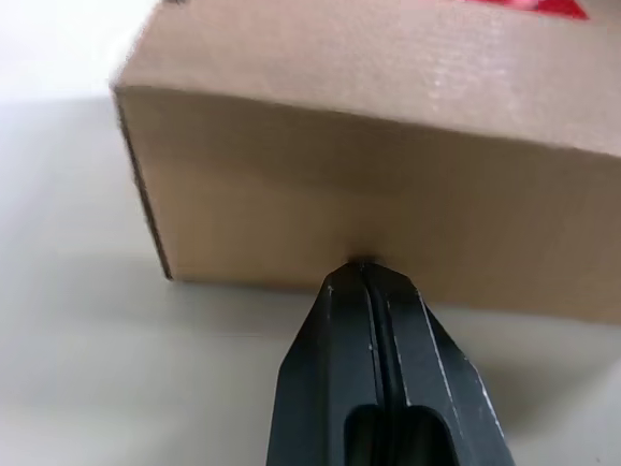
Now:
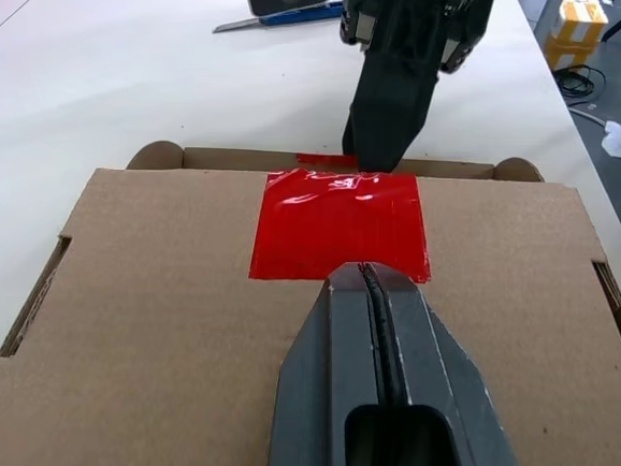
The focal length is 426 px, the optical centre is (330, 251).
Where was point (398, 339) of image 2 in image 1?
on the gripper
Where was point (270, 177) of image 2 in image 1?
out of view
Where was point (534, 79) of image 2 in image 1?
out of view
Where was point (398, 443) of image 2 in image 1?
on the gripper
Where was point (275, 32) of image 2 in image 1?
out of view
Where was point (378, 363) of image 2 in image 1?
on the gripper
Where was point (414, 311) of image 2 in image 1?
on the gripper
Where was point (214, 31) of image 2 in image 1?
out of view
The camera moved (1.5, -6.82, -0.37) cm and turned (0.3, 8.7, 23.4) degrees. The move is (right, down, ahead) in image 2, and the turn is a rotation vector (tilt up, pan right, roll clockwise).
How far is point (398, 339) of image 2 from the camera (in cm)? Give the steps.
In image 1: it moves with the camera, so can't triangulate
Estimated depth ≈ 6.8 cm
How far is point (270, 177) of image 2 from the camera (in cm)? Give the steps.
In image 1: out of view, so can't triangulate
Estimated depth ≈ 13.4 cm
